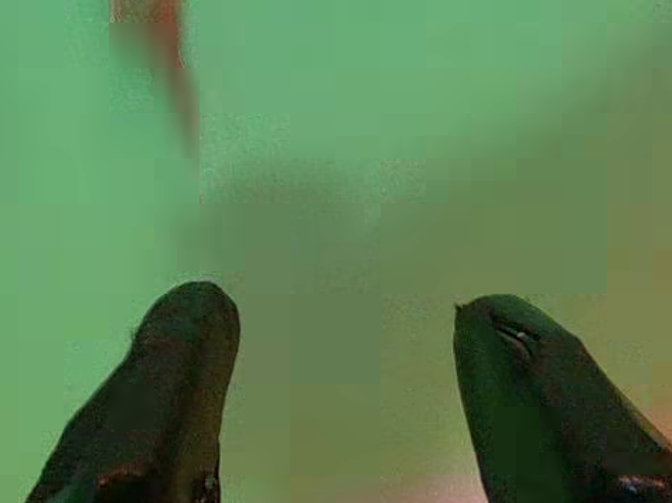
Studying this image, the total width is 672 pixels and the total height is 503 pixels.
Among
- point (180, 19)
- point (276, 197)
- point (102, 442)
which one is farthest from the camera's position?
point (276, 197)

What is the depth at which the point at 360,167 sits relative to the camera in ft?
0.67

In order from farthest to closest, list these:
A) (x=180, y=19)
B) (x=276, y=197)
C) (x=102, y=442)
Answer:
(x=276, y=197) > (x=180, y=19) > (x=102, y=442)

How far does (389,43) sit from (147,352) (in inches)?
5.53

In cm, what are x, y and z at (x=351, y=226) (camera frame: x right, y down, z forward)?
(0.5, -0.9, 21.5)

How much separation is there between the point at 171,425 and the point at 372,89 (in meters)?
0.15

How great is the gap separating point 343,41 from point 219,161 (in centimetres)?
5.5

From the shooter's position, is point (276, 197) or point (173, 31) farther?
point (276, 197)

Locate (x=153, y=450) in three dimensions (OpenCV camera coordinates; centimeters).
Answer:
(-1.9, 2.1, 5.9)

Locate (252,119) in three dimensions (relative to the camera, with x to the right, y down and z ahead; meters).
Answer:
(-0.027, -0.043, 0.187)

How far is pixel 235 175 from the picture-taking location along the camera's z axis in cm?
19.6

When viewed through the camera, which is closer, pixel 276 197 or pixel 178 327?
pixel 178 327

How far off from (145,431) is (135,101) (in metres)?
0.14

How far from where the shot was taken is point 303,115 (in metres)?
0.19

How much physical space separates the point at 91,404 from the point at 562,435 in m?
0.05

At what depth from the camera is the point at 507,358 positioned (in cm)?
8.0

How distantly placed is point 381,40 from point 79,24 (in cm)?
8.9

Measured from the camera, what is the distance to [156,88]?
175 mm

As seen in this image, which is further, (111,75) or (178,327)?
(111,75)

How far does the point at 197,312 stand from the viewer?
81mm

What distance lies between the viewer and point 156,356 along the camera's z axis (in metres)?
0.07

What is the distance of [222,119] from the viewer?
0.18 meters

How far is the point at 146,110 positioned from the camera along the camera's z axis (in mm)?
178
